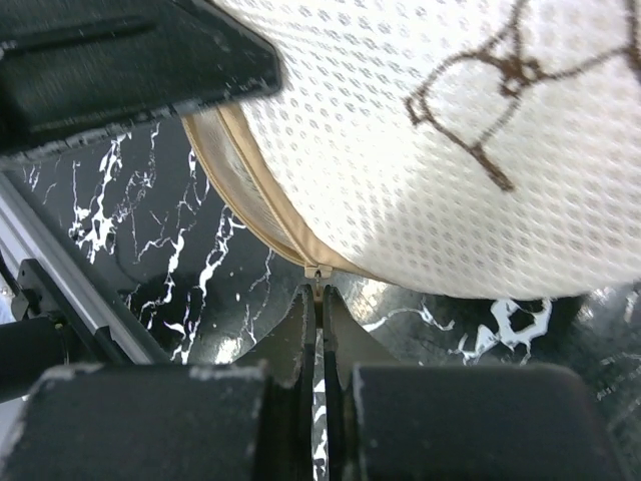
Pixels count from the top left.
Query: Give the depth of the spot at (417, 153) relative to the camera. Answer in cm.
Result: It's about 11.0 centimetres away.
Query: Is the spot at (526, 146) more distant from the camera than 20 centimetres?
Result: No
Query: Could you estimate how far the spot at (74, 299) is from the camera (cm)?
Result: About 34.9 centimetres from the camera.
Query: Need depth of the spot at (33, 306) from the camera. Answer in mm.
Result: About 378 millimetres.
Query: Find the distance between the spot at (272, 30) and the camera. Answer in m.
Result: Approximately 0.106 metres.
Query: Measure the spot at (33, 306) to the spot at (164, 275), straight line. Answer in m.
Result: About 0.196 metres apart.
